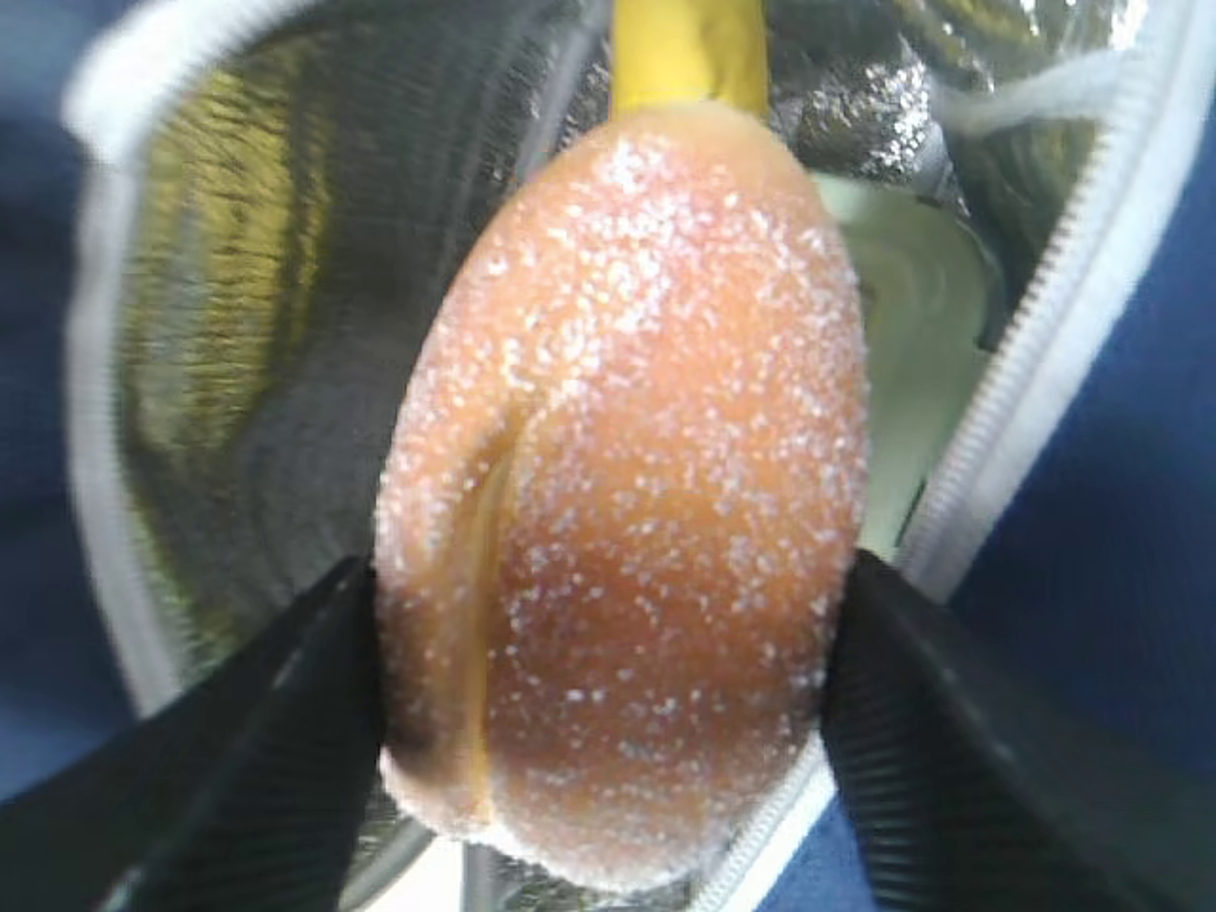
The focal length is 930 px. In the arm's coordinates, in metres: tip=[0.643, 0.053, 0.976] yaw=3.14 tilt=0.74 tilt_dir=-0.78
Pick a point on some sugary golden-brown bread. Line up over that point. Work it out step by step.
Sugary golden-brown bread: at (629, 494)
Going straight down, the gripper lands at: (603, 617)
Error right in the image: about 0.017 m
Error up in the image: about 0.016 m
Image right, in the arm's axes = (cos(yaw), sin(yaw)) = (cos(3.14), sin(3.14)) = (-1.000, 0.002)
Image up, in the arm's axes = (-sin(yaw), cos(yaw)) = (-0.002, -1.000)
Move = error right * image right + error up * image up = 0.017 * (-1.000, 0.002) + 0.016 * (-0.002, -1.000) = (-0.017, -0.016) m
New position = tip + move = (0.643, 0.053) + (-0.017, -0.016) = (0.626, 0.037) m
Distance to move = sqrt((-0.017)^2 + (-0.016)^2) = 0.023 m
Lined up before moving (within 0.02 m)? 0.023 >= 0.02, so no
